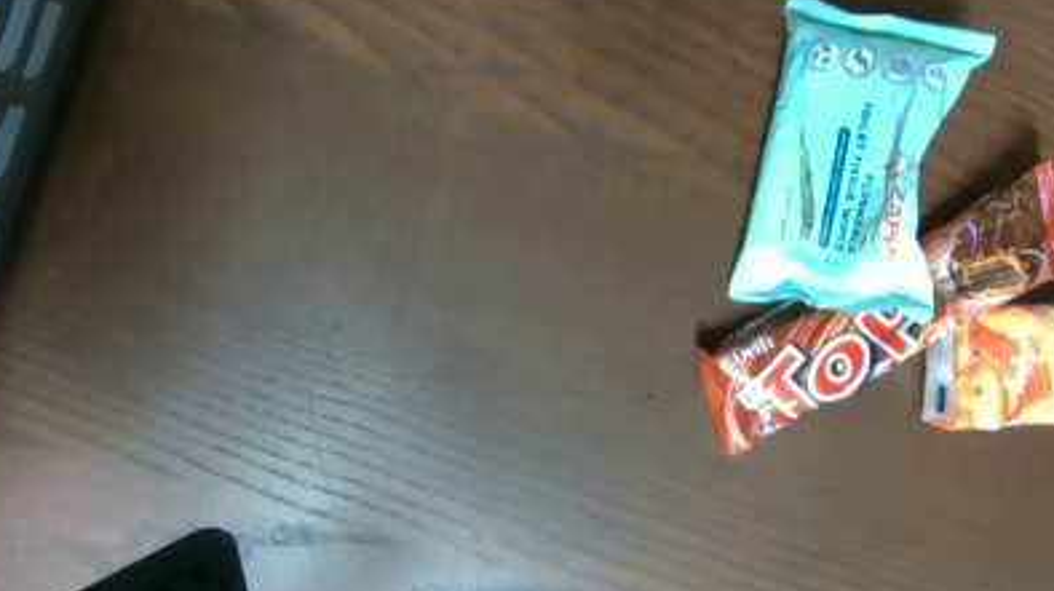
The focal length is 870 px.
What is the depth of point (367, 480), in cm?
35.7
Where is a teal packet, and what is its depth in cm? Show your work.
Location: (876, 68)
Endpoints: (833, 308), (892, 18)
Size in the image = √((892 - 833)² + (308 - 18)²) = 296 px
True size ≈ 12.1 cm
Distance from the camera = focal length × true size / size in the image = 870 × 12.1 / 296 = 35.6 cm
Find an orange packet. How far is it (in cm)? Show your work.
Location: (1012, 357)
Endpoints: (1013, 306), (1013, 423)
Size in the image = 423 - 306 = 117 px
True size ≈ 5.1 cm
Distance from the camera = focal length × true size / size in the image = 870 × 5.1 / 117 = 37.9 cm
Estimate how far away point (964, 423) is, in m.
0.375
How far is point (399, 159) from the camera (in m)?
0.352
